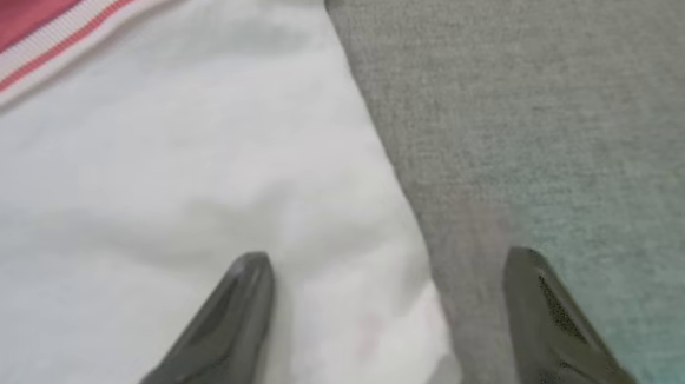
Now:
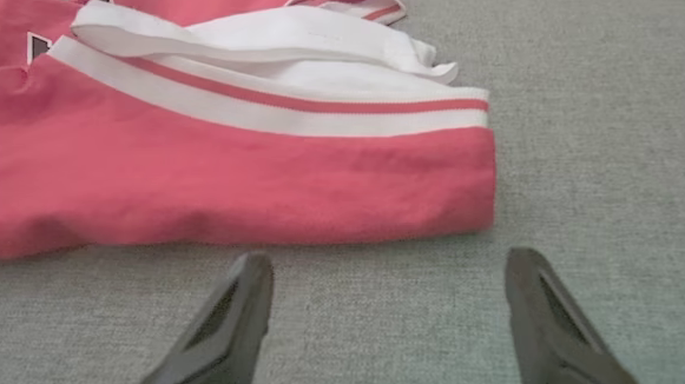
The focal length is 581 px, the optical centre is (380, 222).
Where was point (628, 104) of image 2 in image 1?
[562, 56]
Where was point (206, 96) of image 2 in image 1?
moved
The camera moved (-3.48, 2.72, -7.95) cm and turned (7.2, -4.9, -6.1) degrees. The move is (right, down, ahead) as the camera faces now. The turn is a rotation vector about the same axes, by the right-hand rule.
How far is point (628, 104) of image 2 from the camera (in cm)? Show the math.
Same point in image 1: (562, 56)
Lens distortion: small
Without the rotation = (562, 56) rotated by (-7.2, 4.9, 6.1) degrees = (626, 151)
Shift in y = 151 - 104 = 47 px
Pixels from centre = 151 - 222 = -71 px
Depth = (focal length × move down - pixels from centre × move ahead) / shift = (581 × 2.72 - (-71) × (-7.95)) / 47 = (1580.32 - 564.45) / 47 = 1015.87 / 47 = 21.6 cm
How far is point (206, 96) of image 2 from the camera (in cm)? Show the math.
Same point in image 1: it moved, so can't triangulate
Depth by eye ≈ 19.1 cm
